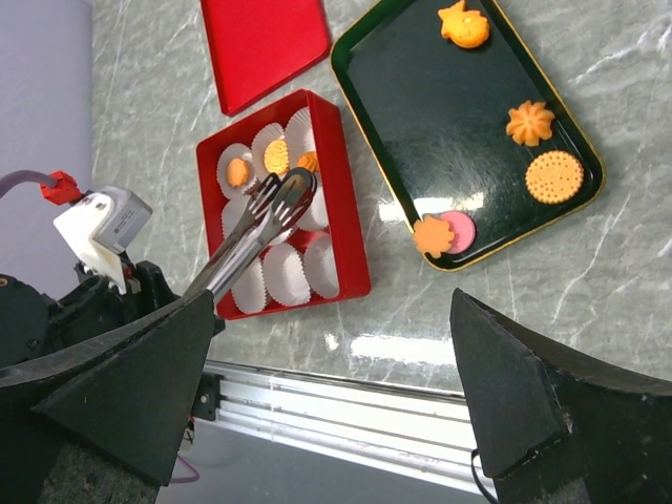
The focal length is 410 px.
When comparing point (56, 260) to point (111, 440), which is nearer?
point (111, 440)

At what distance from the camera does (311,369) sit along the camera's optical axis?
1.751ft

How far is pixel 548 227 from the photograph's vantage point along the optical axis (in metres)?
0.392

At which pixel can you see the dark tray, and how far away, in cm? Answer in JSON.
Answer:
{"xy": [441, 126], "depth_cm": 44.7}

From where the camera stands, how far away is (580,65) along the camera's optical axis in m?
0.381

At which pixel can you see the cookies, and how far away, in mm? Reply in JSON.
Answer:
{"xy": [276, 158], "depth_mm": 547}

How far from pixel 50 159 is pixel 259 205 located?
630mm

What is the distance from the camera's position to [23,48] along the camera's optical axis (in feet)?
2.508

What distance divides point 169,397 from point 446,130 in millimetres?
404

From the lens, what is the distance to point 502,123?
16.26 inches

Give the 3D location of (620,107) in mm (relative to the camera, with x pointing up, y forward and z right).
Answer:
(127, 364, 247)

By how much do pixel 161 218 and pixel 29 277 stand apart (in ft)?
0.926

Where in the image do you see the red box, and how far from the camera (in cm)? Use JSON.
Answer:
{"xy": [351, 211], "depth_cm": 48.7}

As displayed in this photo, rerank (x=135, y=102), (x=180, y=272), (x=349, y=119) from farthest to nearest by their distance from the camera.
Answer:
(x=135, y=102) → (x=180, y=272) → (x=349, y=119)

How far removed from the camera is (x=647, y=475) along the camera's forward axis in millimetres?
56

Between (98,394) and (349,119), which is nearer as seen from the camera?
(98,394)

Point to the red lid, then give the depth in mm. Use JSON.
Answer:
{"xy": [263, 42], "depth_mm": 590}

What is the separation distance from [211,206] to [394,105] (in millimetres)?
282

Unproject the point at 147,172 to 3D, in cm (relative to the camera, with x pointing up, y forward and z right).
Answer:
(13.7, 73.2, -35.1)

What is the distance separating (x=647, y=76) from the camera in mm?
354

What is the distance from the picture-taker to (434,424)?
0.445 meters
